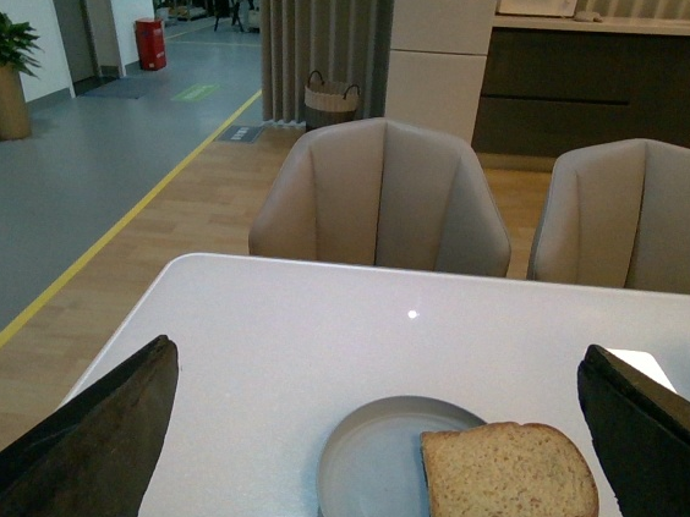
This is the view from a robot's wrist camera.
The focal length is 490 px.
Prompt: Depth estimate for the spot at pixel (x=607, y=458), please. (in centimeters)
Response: Roughly 9.2 centimeters from the viewpoint.

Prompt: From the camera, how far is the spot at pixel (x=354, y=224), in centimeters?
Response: About 94.4 centimeters.

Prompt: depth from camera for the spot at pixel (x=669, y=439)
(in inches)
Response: About 3.0 inches from the camera.

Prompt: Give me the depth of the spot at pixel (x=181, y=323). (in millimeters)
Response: Close to 682 millimeters.

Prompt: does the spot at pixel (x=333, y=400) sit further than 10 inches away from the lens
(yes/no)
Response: Yes

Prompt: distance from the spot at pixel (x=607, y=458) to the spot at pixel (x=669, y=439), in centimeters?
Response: It comes to 1.8 centimeters.

